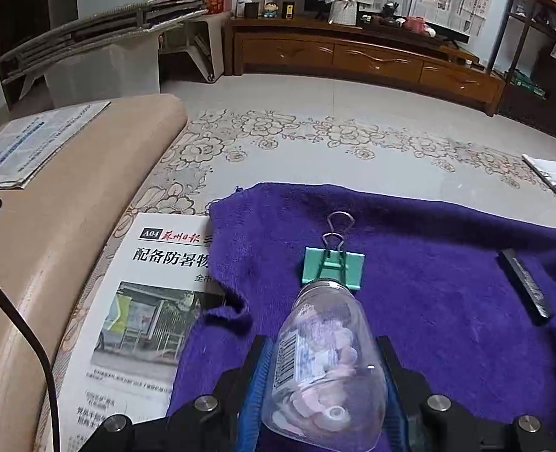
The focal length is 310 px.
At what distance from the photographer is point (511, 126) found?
1.650 metres

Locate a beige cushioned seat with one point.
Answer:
(23, 242)

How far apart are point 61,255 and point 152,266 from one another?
80 mm

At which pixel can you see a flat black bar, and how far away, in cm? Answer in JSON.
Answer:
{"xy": [526, 285], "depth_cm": 20.1}

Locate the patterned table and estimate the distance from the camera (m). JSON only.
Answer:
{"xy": [326, 136], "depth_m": 0.387}

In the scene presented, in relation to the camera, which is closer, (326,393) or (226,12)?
(326,393)

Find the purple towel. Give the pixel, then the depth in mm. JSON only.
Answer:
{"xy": [427, 318], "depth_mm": 195}

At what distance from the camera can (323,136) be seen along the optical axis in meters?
0.388

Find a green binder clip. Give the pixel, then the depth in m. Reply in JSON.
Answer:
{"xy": [334, 265], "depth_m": 0.212}

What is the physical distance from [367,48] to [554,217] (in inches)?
67.38

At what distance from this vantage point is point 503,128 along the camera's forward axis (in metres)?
1.592

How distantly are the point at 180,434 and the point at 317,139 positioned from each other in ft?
1.200

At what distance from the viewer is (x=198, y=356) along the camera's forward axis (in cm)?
14.7

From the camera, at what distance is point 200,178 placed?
320mm

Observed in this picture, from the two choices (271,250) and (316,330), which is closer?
(316,330)

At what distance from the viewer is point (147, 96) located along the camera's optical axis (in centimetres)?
39.3

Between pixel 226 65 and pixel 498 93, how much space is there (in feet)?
5.951

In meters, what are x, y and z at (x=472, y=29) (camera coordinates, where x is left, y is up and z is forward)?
(-1.203, 1.377, 1.461)

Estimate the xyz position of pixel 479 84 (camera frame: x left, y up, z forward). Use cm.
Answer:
(-127.9, 100.4, 159.4)

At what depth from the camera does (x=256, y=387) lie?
84mm

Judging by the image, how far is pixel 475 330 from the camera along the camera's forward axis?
0.186m

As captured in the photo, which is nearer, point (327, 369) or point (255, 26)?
point (327, 369)

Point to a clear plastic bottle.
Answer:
[326,369]
